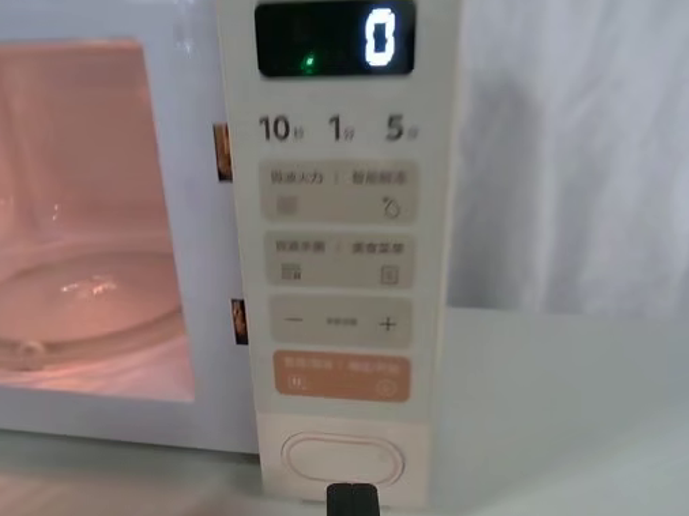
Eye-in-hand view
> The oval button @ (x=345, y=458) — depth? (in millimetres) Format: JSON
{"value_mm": 251}
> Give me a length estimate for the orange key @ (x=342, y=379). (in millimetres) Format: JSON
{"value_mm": 59}
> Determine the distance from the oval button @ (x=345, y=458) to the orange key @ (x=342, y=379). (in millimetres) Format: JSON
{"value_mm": 44}
